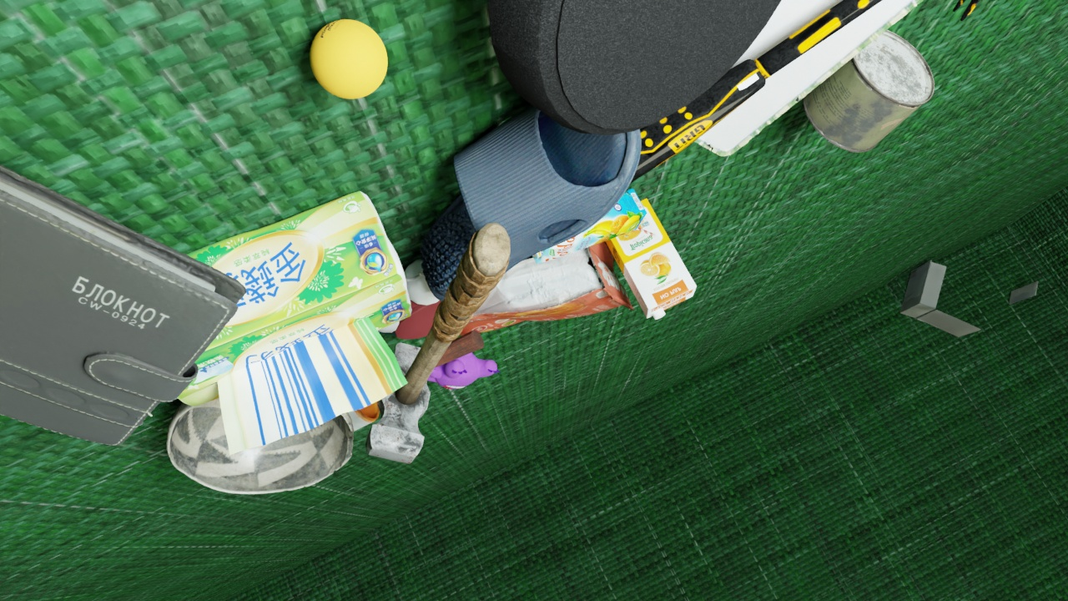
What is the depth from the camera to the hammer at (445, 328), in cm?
62.8
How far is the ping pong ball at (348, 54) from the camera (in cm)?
40.5
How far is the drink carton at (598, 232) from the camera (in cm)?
79.1
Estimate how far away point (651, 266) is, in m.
0.84
